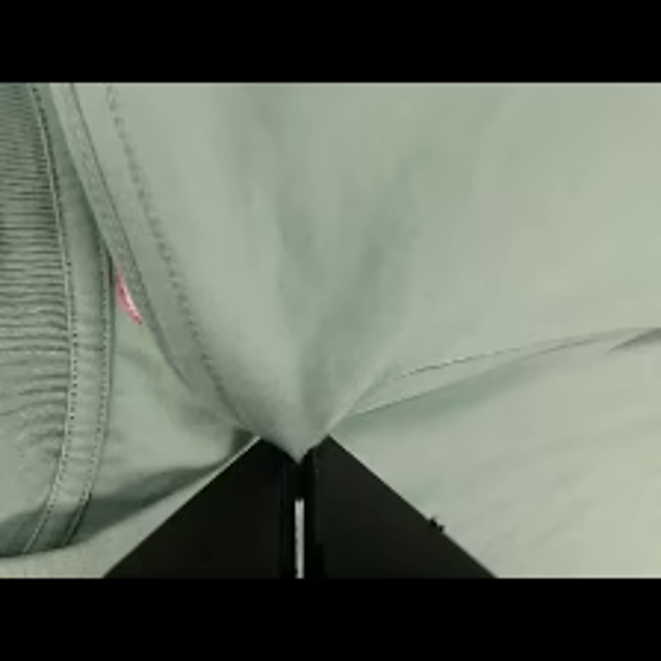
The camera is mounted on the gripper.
The spot at <511, 550> has a depth from the camera of 291 millimetres.
